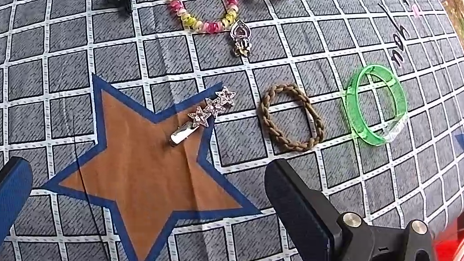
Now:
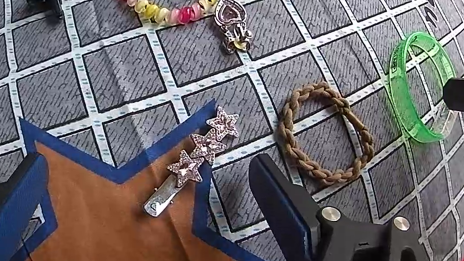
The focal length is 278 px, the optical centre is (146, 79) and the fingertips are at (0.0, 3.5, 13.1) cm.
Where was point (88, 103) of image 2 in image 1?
[143, 71]
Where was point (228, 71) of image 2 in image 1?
[233, 67]
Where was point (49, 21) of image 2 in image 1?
[120, 14]
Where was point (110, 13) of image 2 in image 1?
[164, 18]
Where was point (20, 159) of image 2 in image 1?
[88, 100]
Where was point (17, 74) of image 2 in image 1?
[94, 45]
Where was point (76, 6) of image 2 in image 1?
[140, 9]
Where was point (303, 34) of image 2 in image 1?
[286, 53]
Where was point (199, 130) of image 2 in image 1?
[210, 97]
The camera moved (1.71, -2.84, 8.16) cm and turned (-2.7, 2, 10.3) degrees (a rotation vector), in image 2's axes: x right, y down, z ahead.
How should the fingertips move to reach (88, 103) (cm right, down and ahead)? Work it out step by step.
In image 1: (143, 71)
Lens distortion: small
Without the rotation = (143, 71) rotated by (2.7, -2, -10.3) degrees = (131, 59)
Disparity in y = 59 - 103 = -44 px
Pixels from centre = 59 - 79 = -20 px
Depth = (focal length × move down - pixels from centre × move ahead) / disparity = (278 × (-2.84) - (-20) × 8.16) / (-44) = (-789.52 - (-163.2)) / (-44) = -626.32 / (-44) = 14.2 cm
Right of the camera = (x - centre x) × depth / focal length = (88 - 146) × 14.2 / 278 = -3.0 cm
Down from the camera = (y - centre y) × depth / focal length = (103 - 79) × 14.2 / 278 = 1.2 cm
Offset = (right, down, depth) - fingertips = (-3.0, 1.2, 14.2) - (0.0, 3.5, 13.1) = (-3.0, -2.3, 1.1) cm
If I closed now, would that point be between the fingertips? no
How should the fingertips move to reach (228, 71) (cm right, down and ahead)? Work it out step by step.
In image 1: (233, 67)
Lens distortion: too large to triangulate
Depth ≈ 14.0 cm
Right of the camera = (x - centre x) × depth / focal length = (228 - 146) × 14.0 / 278 = 4.1 cm
Down from the camera = (y - centre y) × depth / focal length = (71 - 79) × 14.0 / 278 = -0.4 cm
Offset = (right, down, depth) - fingertips = (4.1, -0.4, 14.0) - (0.0, 3.5, 13.1) = (4.1, -3.9, 0.9) cm
If I closed now, would that point be between the fingertips? no
